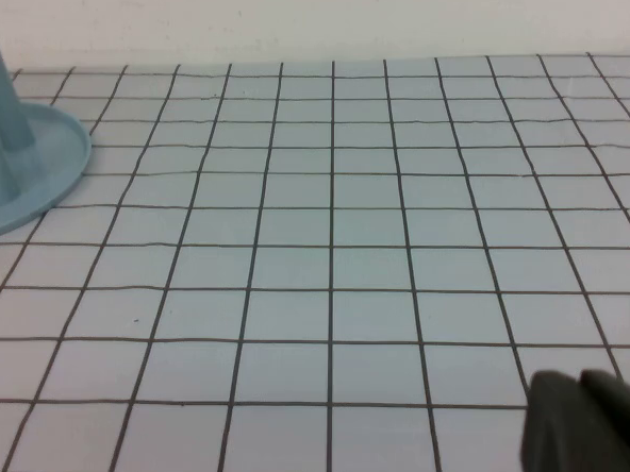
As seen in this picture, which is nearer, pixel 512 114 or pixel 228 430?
pixel 228 430

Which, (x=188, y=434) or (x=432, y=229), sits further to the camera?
(x=432, y=229)

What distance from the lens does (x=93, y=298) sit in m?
0.359

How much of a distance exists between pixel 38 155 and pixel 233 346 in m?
0.226

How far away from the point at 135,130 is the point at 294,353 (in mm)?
247

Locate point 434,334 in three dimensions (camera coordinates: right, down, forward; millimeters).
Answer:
(64, 53, 344)

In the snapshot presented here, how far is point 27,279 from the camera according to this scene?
1.213ft

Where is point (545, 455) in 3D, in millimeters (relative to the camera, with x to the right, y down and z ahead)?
(35, 33, 98)

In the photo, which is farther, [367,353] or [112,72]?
[112,72]

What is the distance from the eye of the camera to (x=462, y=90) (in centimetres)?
54.2

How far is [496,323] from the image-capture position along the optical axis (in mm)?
350

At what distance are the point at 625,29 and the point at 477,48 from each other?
13.0cm

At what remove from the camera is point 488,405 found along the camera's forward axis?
31.1cm

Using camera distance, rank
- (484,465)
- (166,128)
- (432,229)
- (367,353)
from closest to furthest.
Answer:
(484,465) < (367,353) < (432,229) < (166,128)

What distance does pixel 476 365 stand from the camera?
329 millimetres

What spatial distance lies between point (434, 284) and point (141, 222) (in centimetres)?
18.7

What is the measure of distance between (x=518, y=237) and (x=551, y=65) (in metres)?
0.242

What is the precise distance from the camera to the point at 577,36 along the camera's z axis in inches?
22.73

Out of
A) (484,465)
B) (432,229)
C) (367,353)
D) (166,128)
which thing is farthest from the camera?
(166,128)

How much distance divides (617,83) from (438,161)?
199 millimetres

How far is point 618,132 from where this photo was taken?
49.3cm

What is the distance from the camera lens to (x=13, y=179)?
418mm

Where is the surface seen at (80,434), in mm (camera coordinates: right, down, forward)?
(-107, 91, 295)
